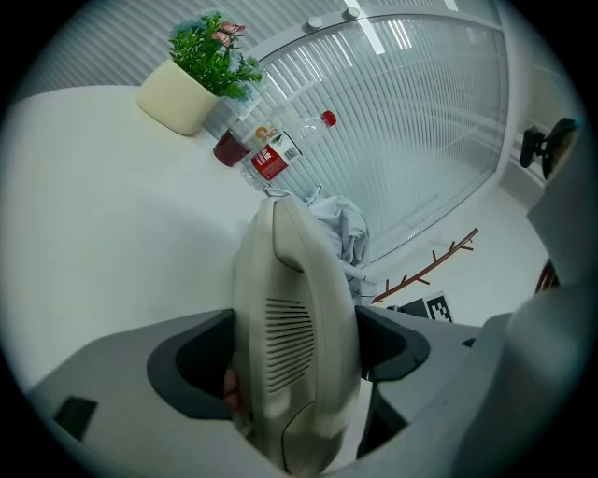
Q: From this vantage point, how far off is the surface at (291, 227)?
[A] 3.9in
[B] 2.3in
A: A
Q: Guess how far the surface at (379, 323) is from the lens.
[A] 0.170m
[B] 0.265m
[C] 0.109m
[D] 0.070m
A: D
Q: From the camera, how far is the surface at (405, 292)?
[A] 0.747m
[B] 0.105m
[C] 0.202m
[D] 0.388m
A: A
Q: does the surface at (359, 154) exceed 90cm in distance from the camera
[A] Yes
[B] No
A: B
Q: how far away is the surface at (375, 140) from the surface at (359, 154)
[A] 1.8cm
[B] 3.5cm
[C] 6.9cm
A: C
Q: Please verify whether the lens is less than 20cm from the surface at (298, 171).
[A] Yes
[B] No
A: B
